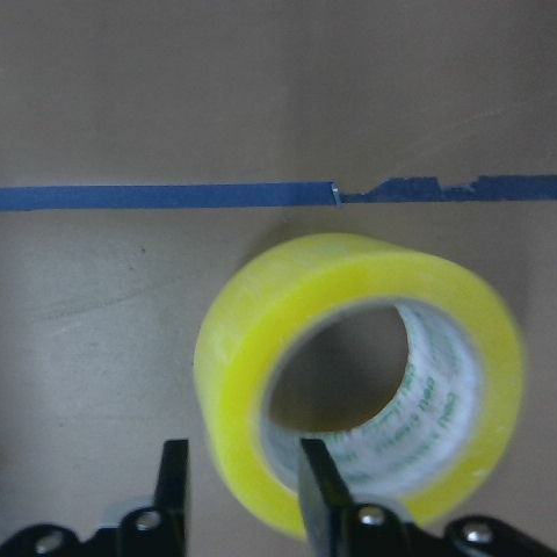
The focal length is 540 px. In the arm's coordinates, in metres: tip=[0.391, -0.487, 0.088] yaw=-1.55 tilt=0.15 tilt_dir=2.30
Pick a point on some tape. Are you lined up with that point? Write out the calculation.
Tape: pixel (426, 451)
Going straight down, the gripper lands at: (247, 434)
Gap right in the picture ≈ 0.069 m
Gap up in the picture ≈ -0.019 m
Picture right, in the arm's axes = (cos(yaw), sin(yaw)) = (cos(-1.55), sin(-1.55)) = (0.021, -1.000)
Picture up, in the arm's axes = (-sin(yaw), cos(yaw)) = (1.000, 0.021)
Move = gap right × picture right + gap up × picture up = 0.069 × (0.021, -1.000) + (-0.019) × (1.000, 0.021) = (-0.018, -0.069) m
New position = tip + move = (0.391, -0.487) + (-0.018, -0.069) = (0.373, -0.556) m
Distance to move = √((-0.018)² + (-0.069)²) = 0.071 m
Lined up (within 0.02 m)? 0.071 ≥ 0.02, so no
